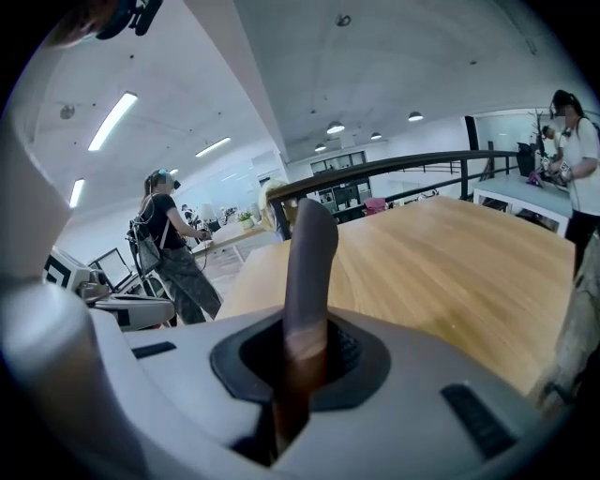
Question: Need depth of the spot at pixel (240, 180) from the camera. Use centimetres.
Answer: 469.1

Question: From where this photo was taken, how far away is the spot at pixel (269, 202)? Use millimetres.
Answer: 769

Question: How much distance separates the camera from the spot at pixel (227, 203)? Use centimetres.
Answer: 477.1

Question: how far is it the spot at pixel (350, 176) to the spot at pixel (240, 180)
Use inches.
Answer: 198.3

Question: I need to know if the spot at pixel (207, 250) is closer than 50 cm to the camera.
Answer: No

